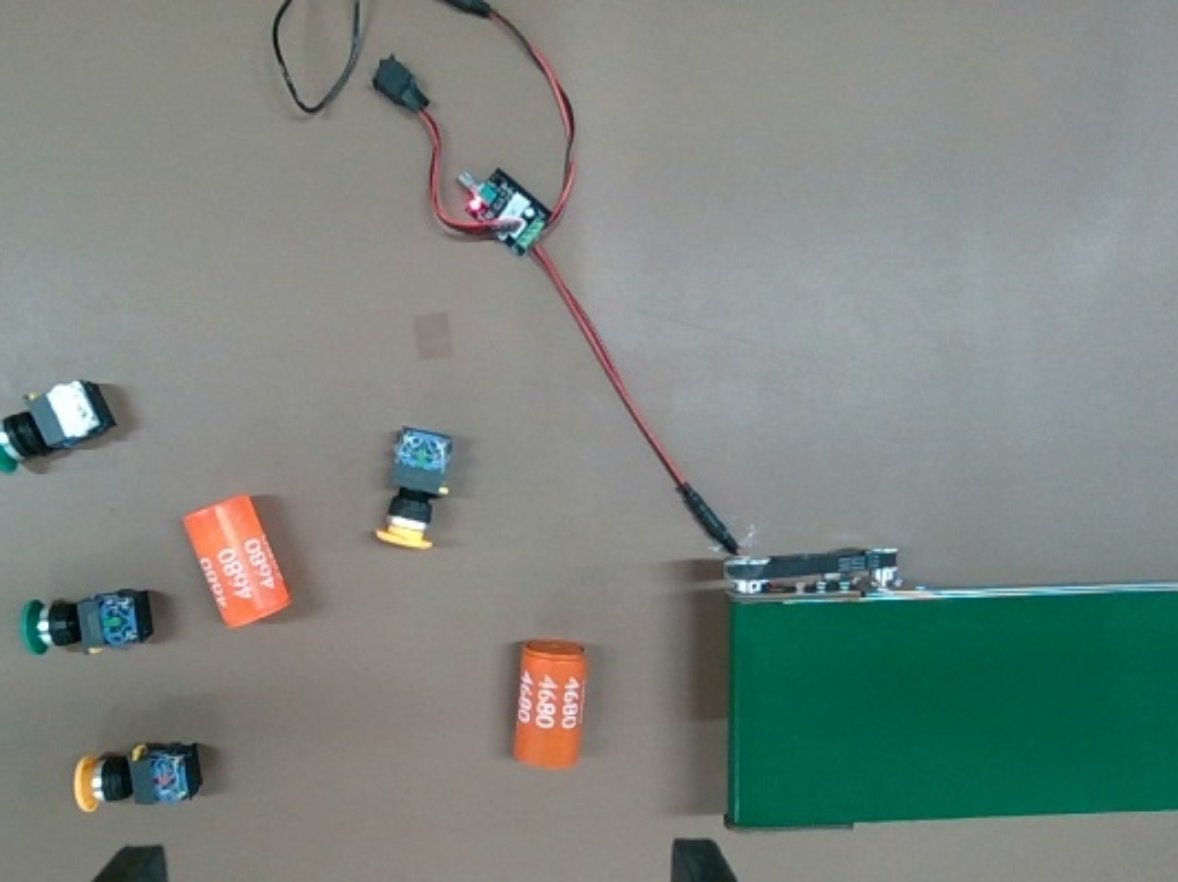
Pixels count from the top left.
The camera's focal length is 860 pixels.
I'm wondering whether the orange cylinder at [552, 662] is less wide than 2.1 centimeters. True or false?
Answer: False.
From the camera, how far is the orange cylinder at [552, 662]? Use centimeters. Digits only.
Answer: 56.9
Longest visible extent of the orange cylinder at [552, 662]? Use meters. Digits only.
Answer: 0.084
